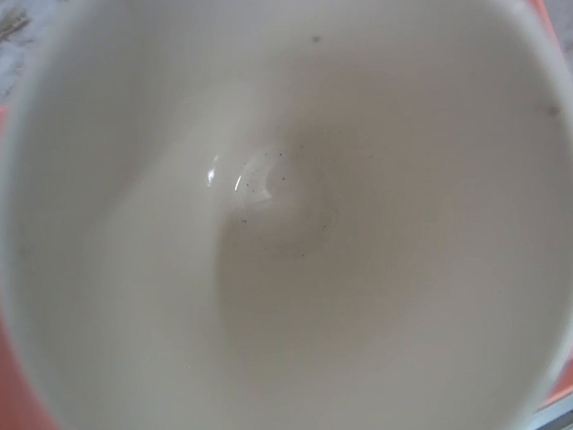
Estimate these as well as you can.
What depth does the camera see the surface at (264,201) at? It's 13.9 cm away.
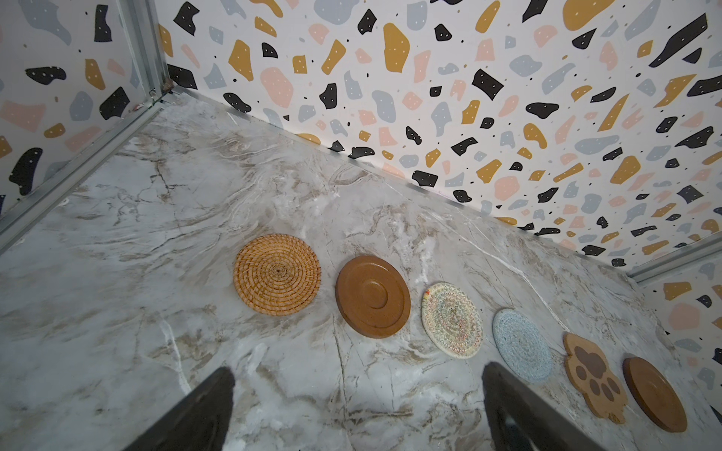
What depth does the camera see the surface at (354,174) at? It's 48.4 cm away.
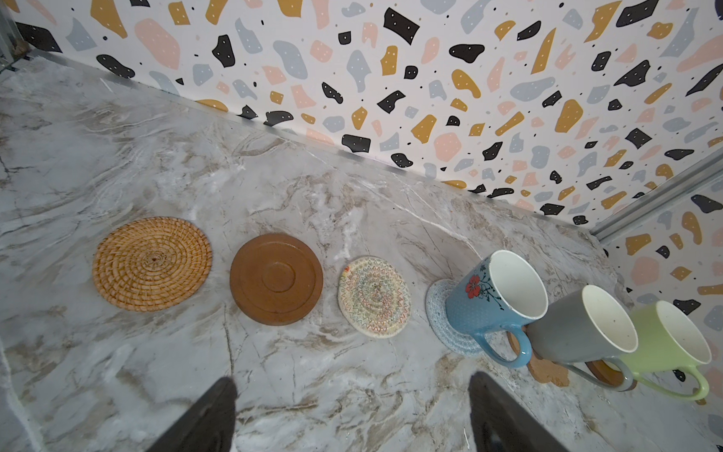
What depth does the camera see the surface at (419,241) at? It's 47.2 cm away.
